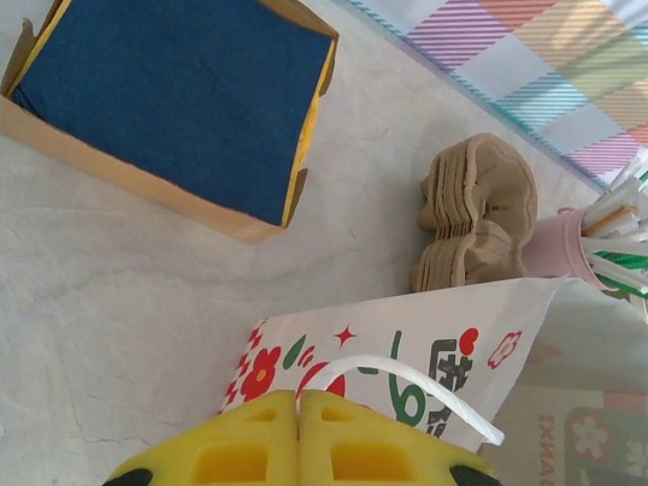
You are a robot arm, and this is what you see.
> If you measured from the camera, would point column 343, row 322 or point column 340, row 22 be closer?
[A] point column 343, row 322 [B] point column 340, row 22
[A] point column 343, row 322
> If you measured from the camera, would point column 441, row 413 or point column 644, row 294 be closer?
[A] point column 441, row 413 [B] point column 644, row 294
[A] point column 441, row 413
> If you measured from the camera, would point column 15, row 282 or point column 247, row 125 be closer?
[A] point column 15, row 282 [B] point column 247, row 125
[A] point column 15, row 282
